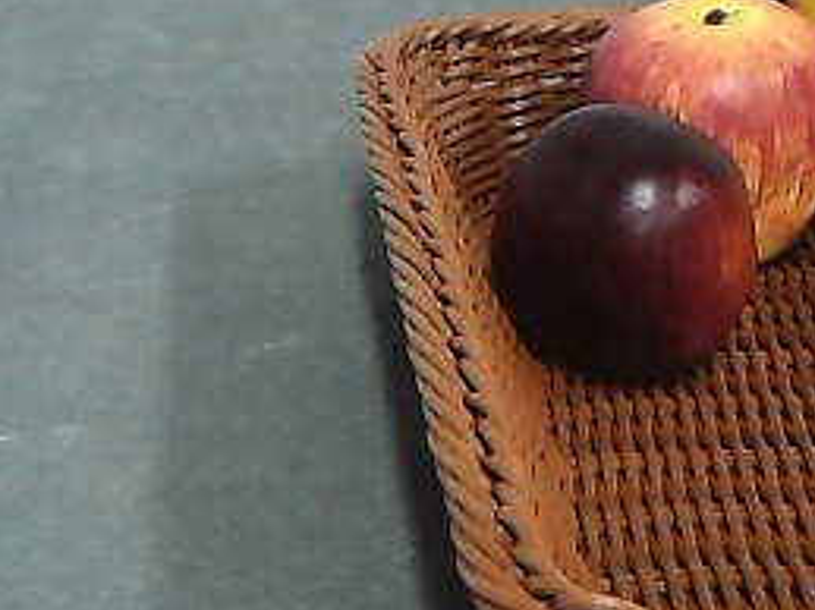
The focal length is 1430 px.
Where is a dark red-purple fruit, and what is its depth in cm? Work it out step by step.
Location: (621, 231)
Edges: (594, 372), (656, 112)
Size in pixels = sqrt((656 - 594)^2 + (372 - 112)^2) = 267 px
Real size ≈ 6.4 cm
Distance from the camera = focal length * real size / size in pixels = 1430 * 6.4 / 267 = 34.3 cm
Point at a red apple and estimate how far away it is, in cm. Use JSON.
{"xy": [731, 61], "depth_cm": 36.8}
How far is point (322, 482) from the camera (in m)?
0.349
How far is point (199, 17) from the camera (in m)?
0.652
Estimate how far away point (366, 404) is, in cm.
37.6
